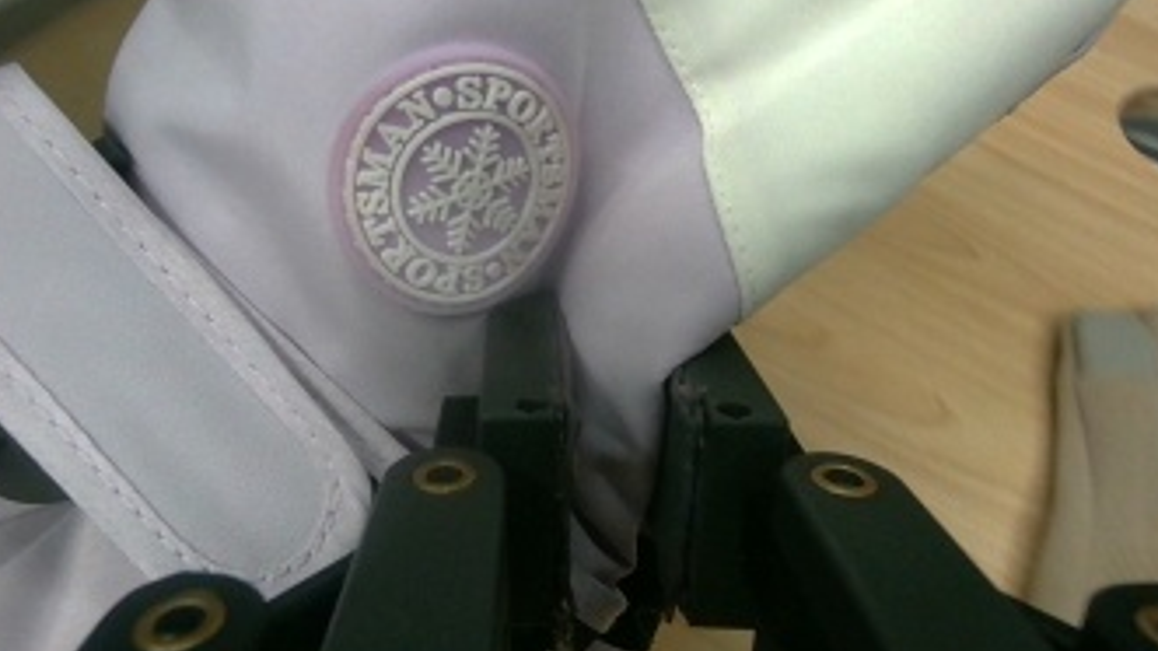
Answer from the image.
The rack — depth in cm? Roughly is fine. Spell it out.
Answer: no rack visible
Is the round badge small enough across to fit a 5 centimetres opening?
Answer: yes
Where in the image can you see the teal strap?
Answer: teal strap not found
